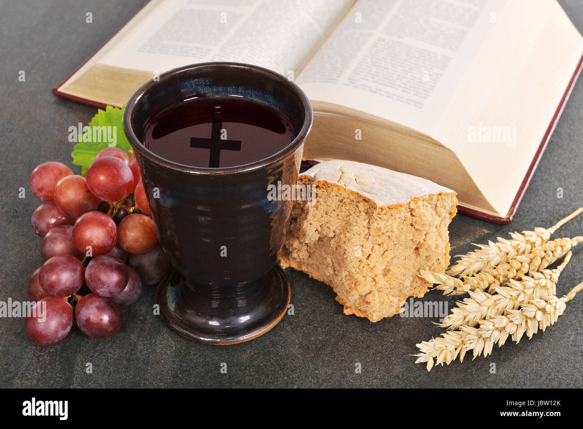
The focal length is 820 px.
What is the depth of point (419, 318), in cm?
46.6
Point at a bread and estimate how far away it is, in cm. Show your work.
Position in the image: (370, 235)
Edge pixels: (289, 223), (449, 247)
Size in pixels = sqrt((449 - 289)**2 + (247 - 223)**2) = 162 px
Physical size ~ 9.0 cm
Distance = focal length * physical size / size in pixels = 820 * 9.0 / 162 = 45.6 cm
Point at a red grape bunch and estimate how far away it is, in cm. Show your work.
Position in the image: (91, 247)
Edge pixels: (58, 342), (110, 148)
Size in pixels = sqrt((110 - 58)**2 + (342 - 148)**2) = 201 px
Physical size ~ 11.0 cm
Distance = focal length * physical size / size in pixels = 820 * 11.0 / 201 = 44.9 cm
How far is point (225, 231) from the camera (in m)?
0.40
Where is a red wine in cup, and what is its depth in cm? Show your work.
Position in the image: (217, 132)
Edge pixels: (144, 134), (292, 130)
Size in pixels = sqrt((292 - 144)**2 + (134 - 130)**2) = 148 px
Physical size ~ 7.5 cm
Distance = focal length * physical size / size in pixels = 820 * 7.5 / 148 = 41.6 cm
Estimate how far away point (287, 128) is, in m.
0.42
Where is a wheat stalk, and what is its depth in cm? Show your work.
Position in the image: (504, 297)
Edge pixels: (440, 325), (569, 259)
Size in pixels = sqrt((569 - 440)**2 + (325 - 259)**2) = 145 px
Physical size ~ 7.9 cm
Distance = focal length * physical size / size in pixels = 820 * 7.9 / 145 = 44.7 cm
